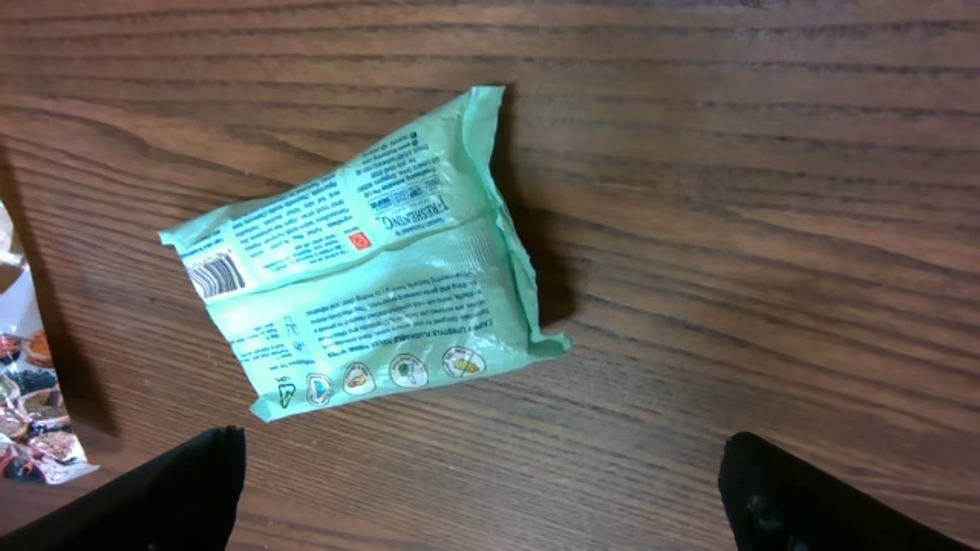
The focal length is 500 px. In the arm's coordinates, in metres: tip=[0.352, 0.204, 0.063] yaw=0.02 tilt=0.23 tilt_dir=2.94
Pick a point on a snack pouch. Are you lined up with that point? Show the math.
Snack pouch: pixel (362, 273)
Spot straight below the gripper: (526, 336)
Offset right in the image ≈ -0.048 m
Offset up in the image ≈ 0.014 m
Image right, in the arm's axes = (cos(yaw), sin(yaw)) = (cos(0.02), sin(0.02)) = (1.000, 0.020)
Image up, in the arm's axes = (-sin(yaw), cos(yaw)) = (-0.020, 1.000)
Move = offset right · image right + offset up · image up = -0.048 · (1.000, 0.020) + 0.014 · (-0.020, 1.000) = (-0.048, 0.013) m
Goal = tip + move = (0.352, 0.204) + (-0.048, 0.013) = (0.304, 0.217) m
Length of the move = √((-0.048)² + 0.013²) = 0.050 m
Lined up (within 0.02 m)? 0.050 ≥ 0.02, so no
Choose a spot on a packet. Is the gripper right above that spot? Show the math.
Packet: pixel (42, 456)
Spot straight below the gripper: (526, 336)
Offset right in the image ≈ -0.213 m
Offset up in the image ≈ -0.090 m
Image right, in the arm's axes = (cos(yaw), sin(yaw)) = (cos(0.02), sin(0.02)) = (1.000, 0.020)
Image up, in the arm's axes = (-sin(yaw), cos(yaw)) = (-0.020, 1.000)
Move = offset right · image right + offset up · image up = -0.213 · (1.000, 0.020) + (-0.090) · (-0.020, 1.000) = (-0.211, -0.094) m
Goal = tip + move = (0.352, 0.204) + (-0.211, -0.094) = (0.141, 0.110) m
Length of the move = √((-0.211)² + (-0.094)²) = 0.231 m
Lined up (within 0.02 m)? 0.231 ≥ 0.02, so no
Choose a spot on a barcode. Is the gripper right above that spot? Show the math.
Barcode: pixel (216, 276)
Spot straight below the gripper: (526, 336)
Offset right in the image ≈ -0.102 m
Offset up in the image ≈ 0.007 m
Image right, in the arm's axes = (cos(yaw), sin(yaw)) = (cos(0.02), sin(0.02)) = (1.000, 0.020)
Image up, in the arm's axes = (-sin(yaw), cos(yaw)) = (-0.020, 1.000)
Move = offset right · image right + offset up · image up = -0.102 · (1.000, 0.020) + 0.007 · (-0.020, 1.000) = (-0.102, 0.005) m
Goal = tip + move = (0.352, 0.204) + (-0.102, 0.005) = (0.250, 0.209) m
Length of the move = √((-0.102)² + 0.005²) = 0.102 m
Lined up (within 0.02 m)? 0.102 ≥ 0.02, so no
